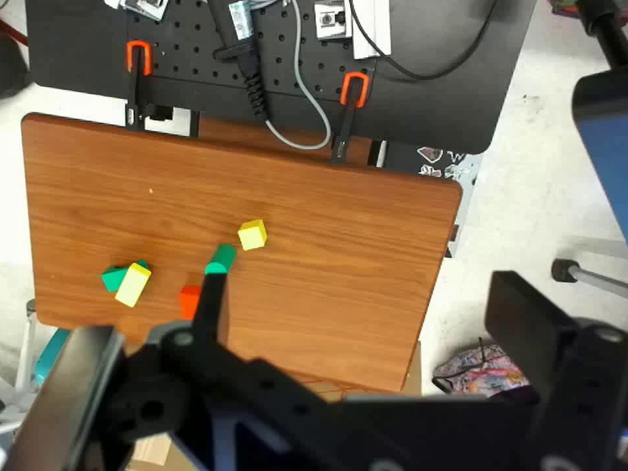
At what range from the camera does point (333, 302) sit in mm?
696

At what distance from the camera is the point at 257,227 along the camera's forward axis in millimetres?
627

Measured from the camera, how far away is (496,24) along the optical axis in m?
0.541

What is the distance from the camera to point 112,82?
0.602m

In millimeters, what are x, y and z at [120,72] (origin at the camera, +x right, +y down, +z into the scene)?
(-246, -208, 595)

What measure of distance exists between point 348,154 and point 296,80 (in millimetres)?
138

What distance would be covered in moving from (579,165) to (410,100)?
971 millimetres

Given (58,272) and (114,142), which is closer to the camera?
(114,142)

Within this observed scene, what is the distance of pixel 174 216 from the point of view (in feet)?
2.188

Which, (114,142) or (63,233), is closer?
(114,142)

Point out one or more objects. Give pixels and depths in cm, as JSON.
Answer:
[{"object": "black perforated table", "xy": [280, 65], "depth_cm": 57.4}, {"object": "desk", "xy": [331, 300], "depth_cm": 69.5}, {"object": "green cylinder", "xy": [222, 257], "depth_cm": 64.6}]

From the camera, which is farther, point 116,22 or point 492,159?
point 492,159

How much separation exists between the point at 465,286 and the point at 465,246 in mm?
135

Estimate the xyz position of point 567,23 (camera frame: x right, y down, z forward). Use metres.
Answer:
(0.615, -0.516, 1.220)

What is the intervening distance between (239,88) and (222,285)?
0.495 m

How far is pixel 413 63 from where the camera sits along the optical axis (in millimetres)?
563

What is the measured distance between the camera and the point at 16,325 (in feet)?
5.899

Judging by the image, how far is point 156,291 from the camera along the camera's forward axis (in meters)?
0.719
